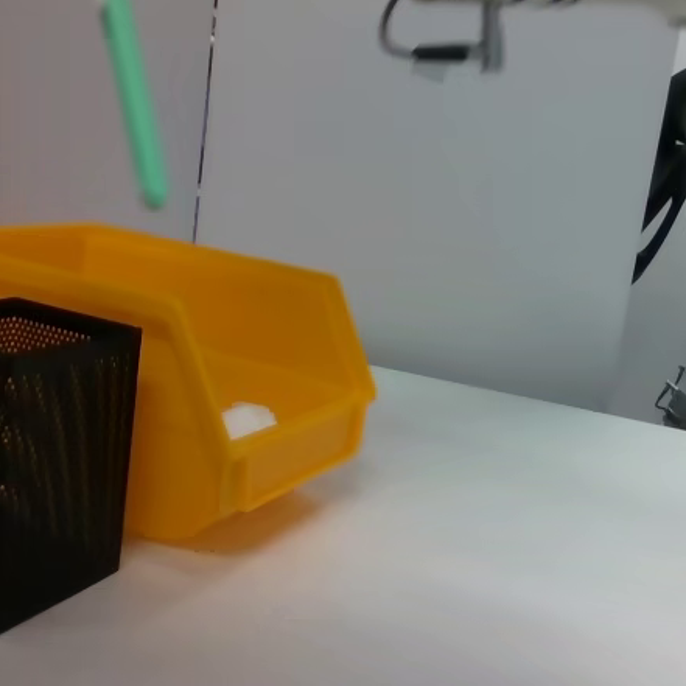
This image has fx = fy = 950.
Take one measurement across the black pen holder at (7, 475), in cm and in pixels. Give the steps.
Actual span ≈ 13.8 cm
Edges: (18, 299), (18, 624)
Span in pixels = 624 − 299 = 325 px
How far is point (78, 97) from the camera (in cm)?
66.0
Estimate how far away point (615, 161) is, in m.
0.80
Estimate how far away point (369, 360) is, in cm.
86.3
